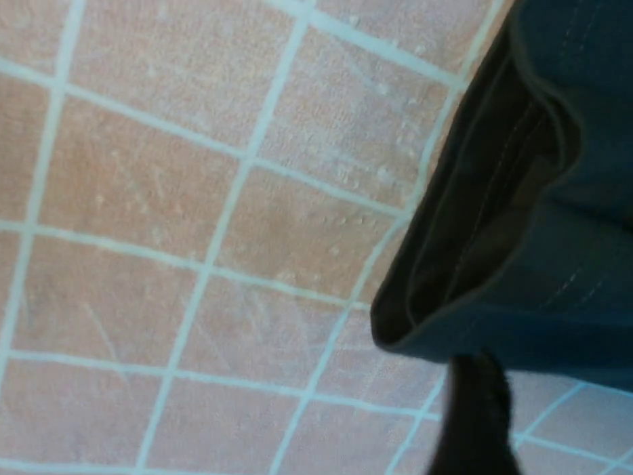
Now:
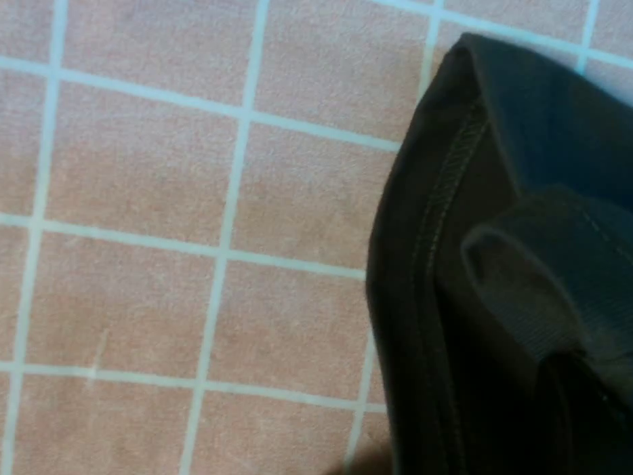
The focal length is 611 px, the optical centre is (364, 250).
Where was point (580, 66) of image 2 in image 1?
out of view
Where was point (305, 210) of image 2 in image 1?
out of view
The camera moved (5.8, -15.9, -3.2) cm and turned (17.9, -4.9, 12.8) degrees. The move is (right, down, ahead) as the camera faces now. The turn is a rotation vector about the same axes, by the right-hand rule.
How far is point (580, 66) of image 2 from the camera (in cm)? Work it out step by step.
In image 1: out of view, so can't triangulate
Estimated depth ≈ 18.9 cm
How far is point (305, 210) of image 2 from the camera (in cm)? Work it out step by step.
In image 1: out of view, so can't triangulate
Estimated depth ≈ 17.9 cm
